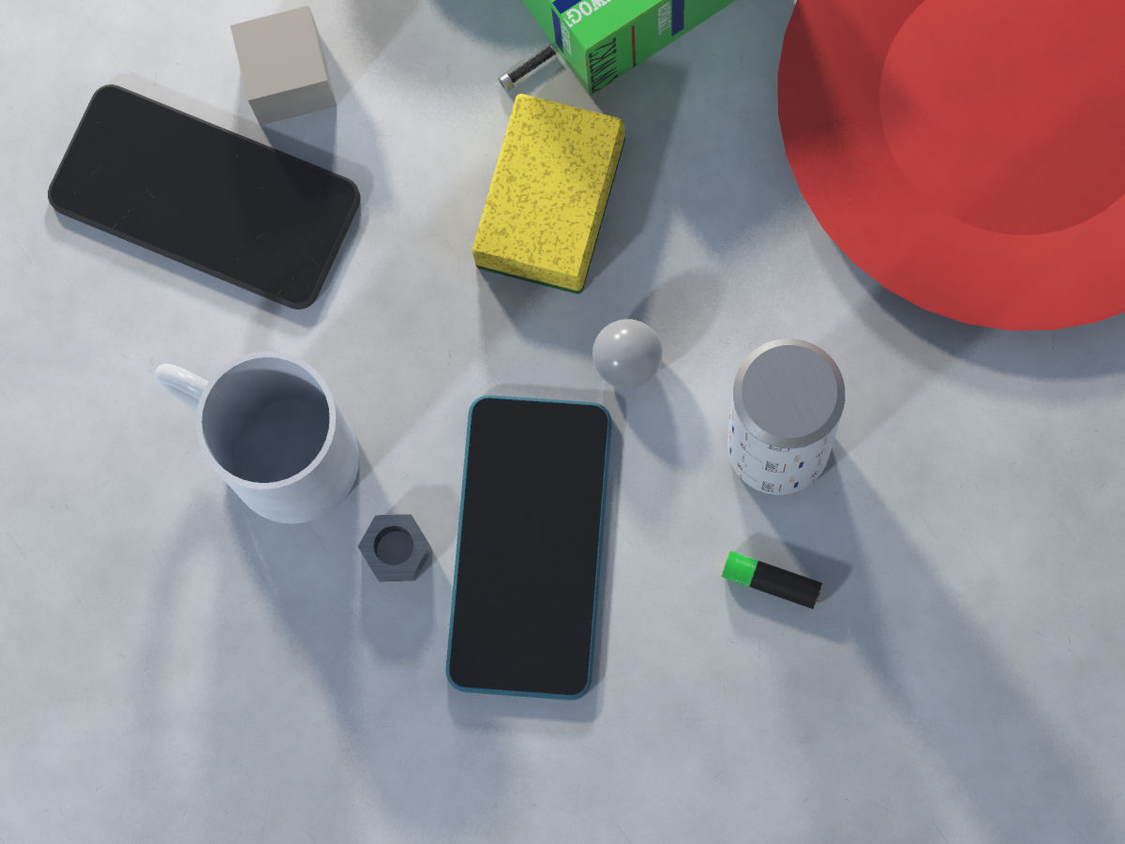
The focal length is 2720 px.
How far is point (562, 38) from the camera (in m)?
1.426
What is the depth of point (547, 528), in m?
1.401
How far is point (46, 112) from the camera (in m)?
1.466
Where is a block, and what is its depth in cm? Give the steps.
Location: (283, 66)
Opposite edges: (270, 15), (295, 116)
Apparent span = √((295 − 270)² + (116 − 15)²) = 104 px
Real span ≈ 5.6 cm
Depth = focal length × real span / apparent span = 2720 × 5.6 / 104 = 146.5 cm
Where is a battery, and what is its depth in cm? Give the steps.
Location: (772, 580)
Opposite edges: (725, 563), (820, 597)
Apparent span = √((820 − 725)² + (597 − 563)²) = 101 px
Real span ≈ 5.1 cm
Depth = focal length × real span / apparent span = 2720 × 5.1 / 101 = 137.3 cm
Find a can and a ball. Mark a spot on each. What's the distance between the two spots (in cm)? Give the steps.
Can: pixel (784, 415), depth ≈ 128.0 cm
Ball: pixel (627, 354), depth ≈ 138.9 cm
Offset across the image ≈ 7.8 cm
Depth offset = 138.9 − 128.0 = 10.9 cm
Total distance = √(offset across the image² + depth offset²) = √(7.8² + 10.9²) = 13.4 cm
